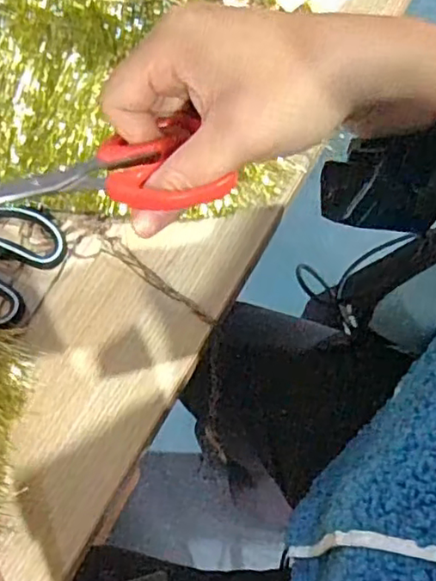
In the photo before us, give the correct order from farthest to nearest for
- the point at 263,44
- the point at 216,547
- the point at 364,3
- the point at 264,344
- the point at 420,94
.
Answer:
the point at 216,547 > the point at 264,344 > the point at 364,3 > the point at 420,94 > the point at 263,44

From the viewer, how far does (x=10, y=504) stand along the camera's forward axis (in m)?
0.377

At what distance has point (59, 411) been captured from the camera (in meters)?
0.406

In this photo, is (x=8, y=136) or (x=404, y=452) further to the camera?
(x=8, y=136)

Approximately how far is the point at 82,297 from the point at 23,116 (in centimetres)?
14.3

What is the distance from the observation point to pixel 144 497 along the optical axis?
1044 millimetres

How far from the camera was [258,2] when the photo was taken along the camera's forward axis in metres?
0.517

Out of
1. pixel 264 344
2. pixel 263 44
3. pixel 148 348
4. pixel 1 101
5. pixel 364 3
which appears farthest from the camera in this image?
pixel 264 344

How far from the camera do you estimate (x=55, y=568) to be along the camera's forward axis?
0.364 meters

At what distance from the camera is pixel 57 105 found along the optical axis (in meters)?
0.463

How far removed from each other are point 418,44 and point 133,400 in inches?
10.53

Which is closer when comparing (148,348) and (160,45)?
(160,45)

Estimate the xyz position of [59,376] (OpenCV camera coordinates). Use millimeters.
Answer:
(-107, 58, 416)

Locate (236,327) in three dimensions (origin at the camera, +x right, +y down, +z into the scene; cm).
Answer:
(1.9, 4.0, 65.1)

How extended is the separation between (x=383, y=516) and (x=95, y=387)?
223mm

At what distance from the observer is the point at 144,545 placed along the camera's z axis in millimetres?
1017

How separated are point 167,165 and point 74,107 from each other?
0.239 m

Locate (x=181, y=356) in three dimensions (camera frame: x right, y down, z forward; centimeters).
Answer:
(-2.6, 4.6, 42.4)

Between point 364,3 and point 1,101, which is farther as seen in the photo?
point 364,3

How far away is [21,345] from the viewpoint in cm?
41.8

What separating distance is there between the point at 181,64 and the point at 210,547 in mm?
935

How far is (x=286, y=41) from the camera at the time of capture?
25.3cm
